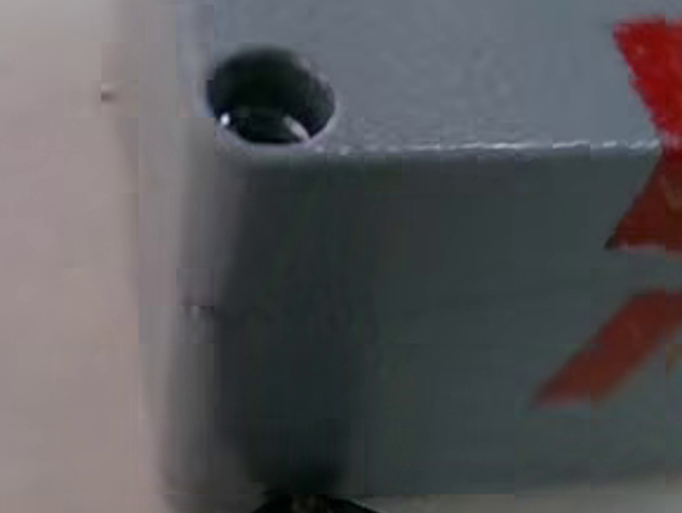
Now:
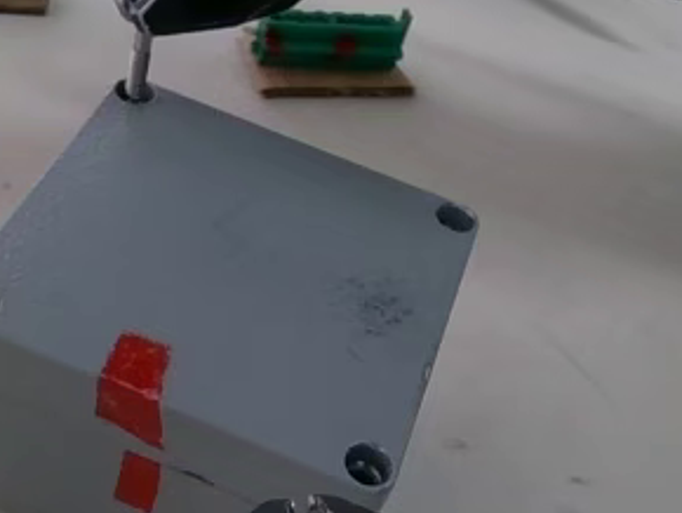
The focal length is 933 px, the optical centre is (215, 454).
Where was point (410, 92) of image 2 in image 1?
out of view
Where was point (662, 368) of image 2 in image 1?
out of view
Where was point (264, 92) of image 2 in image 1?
out of view
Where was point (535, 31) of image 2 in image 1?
out of view
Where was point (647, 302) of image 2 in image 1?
out of view
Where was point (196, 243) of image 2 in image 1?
out of view
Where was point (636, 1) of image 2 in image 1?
out of view
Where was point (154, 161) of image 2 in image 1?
out of view
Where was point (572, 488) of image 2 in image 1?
out of view
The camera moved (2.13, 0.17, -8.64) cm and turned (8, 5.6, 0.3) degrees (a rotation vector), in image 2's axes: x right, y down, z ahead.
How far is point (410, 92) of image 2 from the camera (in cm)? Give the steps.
Same point in image 1: out of view, so can't triangulate
Depth ≈ 29.2 cm
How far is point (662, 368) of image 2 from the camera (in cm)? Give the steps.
Same point in image 1: out of view, so can't triangulate
Depth ≈ 24.5 cm
